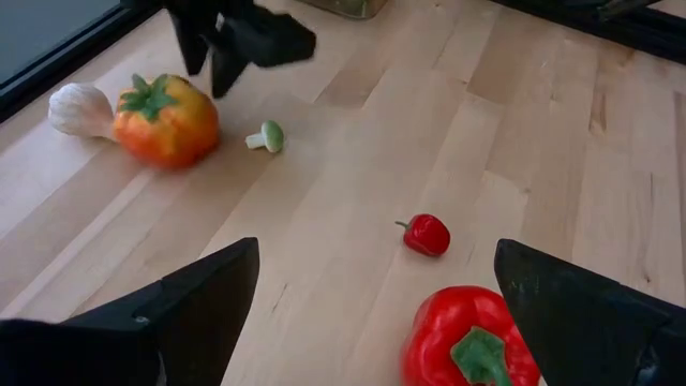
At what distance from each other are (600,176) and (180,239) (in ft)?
1.32

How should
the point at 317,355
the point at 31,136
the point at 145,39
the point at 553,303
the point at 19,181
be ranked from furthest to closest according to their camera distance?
the point at 145,39
the point at 31,136
the point at 19,181
the point at 317,355
the point at 553,303

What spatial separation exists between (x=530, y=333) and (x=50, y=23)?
20.42 inches

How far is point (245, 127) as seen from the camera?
0.34 meters

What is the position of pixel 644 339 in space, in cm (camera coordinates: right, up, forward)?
(5.0, -2.4, 5.8)

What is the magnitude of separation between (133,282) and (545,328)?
0.904 ft

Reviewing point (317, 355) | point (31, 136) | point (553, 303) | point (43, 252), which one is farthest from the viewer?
point (31, 136)

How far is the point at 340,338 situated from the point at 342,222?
0.09 metres

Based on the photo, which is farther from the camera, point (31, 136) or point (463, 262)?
point (31, 136)

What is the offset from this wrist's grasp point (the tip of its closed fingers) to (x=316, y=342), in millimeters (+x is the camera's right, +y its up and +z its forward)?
(-31, -86, 139)

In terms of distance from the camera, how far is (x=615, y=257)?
30.2 centimetres

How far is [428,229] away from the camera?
0.28 meters

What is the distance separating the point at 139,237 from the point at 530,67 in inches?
18.33

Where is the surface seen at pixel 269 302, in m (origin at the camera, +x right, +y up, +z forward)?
(-0.058, -0.080, 0.260)

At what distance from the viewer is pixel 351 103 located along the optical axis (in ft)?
1.22

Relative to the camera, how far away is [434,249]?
0.912 ft

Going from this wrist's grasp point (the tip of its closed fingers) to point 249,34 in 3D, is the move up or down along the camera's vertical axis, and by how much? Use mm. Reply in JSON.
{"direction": "up", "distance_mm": 127}

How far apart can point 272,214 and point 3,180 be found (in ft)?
0.76

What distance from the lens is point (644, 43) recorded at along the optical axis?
1.503 feet

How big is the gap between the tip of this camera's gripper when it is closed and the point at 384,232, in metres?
0.19

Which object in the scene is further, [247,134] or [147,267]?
[247,134]

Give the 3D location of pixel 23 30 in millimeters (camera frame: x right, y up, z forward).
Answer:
(-341, 175, 363)

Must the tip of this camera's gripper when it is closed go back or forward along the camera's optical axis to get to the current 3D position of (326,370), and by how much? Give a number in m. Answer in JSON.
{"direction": "forward", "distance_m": 0.131}

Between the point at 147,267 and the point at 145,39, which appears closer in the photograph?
the point at 147,267

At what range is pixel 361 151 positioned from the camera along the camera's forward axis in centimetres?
34.0

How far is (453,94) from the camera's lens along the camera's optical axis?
1.284 feet

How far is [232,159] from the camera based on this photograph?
323 mm
